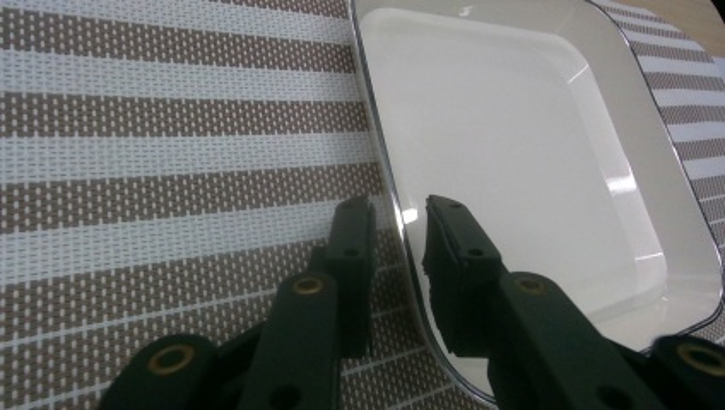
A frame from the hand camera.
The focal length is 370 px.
In this image, point (x=312, y=142) is behind point (x=118, y=212) by roughly 2.6 centimetres.
The Euclidean distance from point (x=312, y=142) to the white dish at pixel (x=529, y=171) measures 9.1 centimetres.
Measured from the camera, the farther of point (x=70, y=202) and the white dish at pixel (x=529, y=171) is the white dish at pixel (x=529, y=171).
In the real scene, point (x=70, y=202) and point (x=361, y=269) are separated by 7.2 centimetres, point to point.
Looking through the camera, point (x=26, y=390) is about 7.4 centimetres away.
The segment joining point (x=611, y=159) and point (x=118, y=212) has a length of 20.0 centimetres.
Measured from the camera, point (x=361, y=269) is 6.9 centimetres away.
